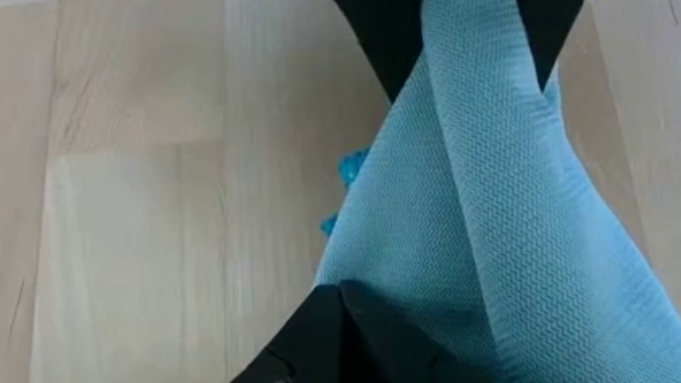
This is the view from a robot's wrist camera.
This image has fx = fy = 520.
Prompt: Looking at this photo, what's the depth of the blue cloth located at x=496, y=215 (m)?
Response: The blue cloth located at x=496, y=215 sits about 0.094 m away.

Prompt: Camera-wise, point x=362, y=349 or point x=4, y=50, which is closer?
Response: The nearer one is point x=362, y=349.

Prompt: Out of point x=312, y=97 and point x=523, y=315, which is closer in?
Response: Point x=523, y=315 is the nearer one.

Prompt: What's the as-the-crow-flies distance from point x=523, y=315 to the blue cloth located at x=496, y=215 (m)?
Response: Looks like 0.018 m.

